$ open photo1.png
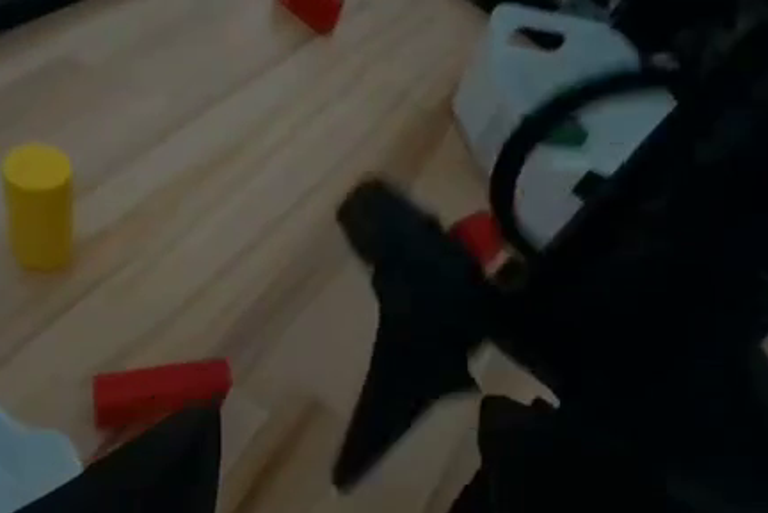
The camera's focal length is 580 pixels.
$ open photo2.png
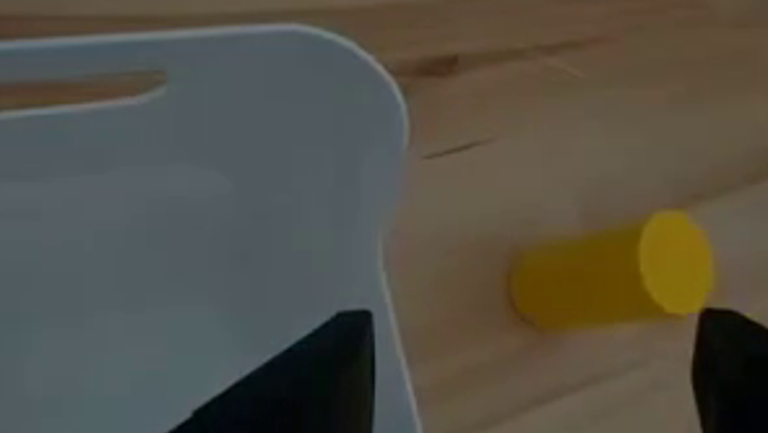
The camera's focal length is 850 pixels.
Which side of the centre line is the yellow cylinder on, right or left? Right
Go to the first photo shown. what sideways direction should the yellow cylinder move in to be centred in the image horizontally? Right
